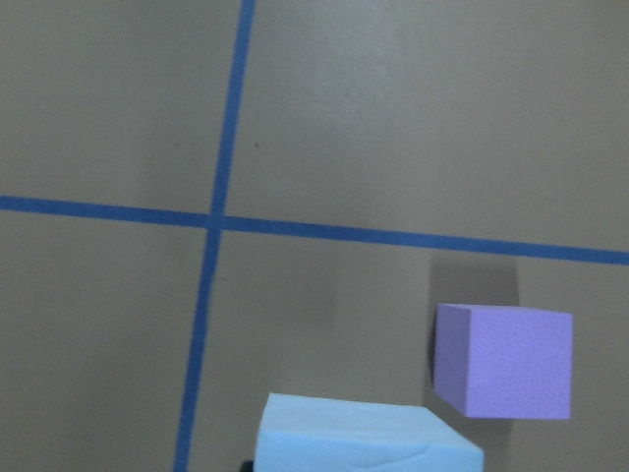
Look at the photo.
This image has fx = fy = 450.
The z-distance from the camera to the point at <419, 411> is 0.17 m.
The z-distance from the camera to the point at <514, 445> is 0.32 m.
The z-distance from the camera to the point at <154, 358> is 0.31 m.
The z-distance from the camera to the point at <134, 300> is 0.32 m.
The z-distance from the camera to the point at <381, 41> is 0.34 m.
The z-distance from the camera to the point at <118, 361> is 0.31 m.
